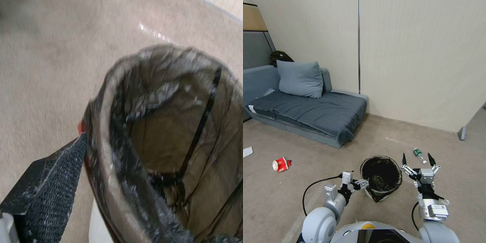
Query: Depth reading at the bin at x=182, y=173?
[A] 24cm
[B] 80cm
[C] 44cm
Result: C
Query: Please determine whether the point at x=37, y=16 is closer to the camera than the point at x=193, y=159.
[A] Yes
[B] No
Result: B
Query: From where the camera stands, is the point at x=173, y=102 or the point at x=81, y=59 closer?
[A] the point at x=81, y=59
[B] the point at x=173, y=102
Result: B
